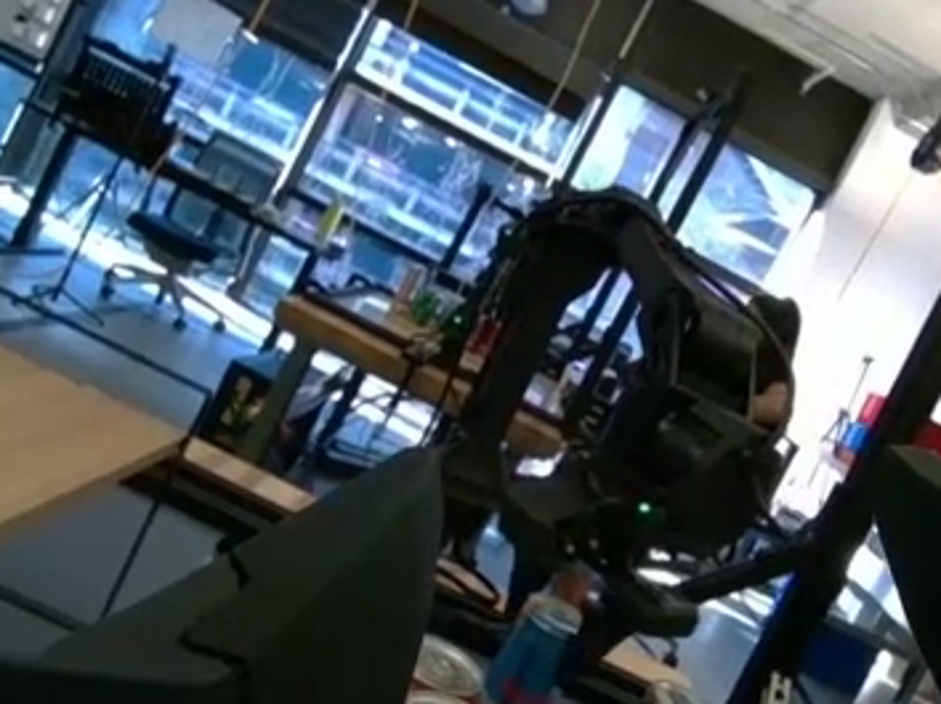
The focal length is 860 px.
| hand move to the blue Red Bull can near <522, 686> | left: 44 millimetres, down: 299 millimetres, forward: 292 millimetres |
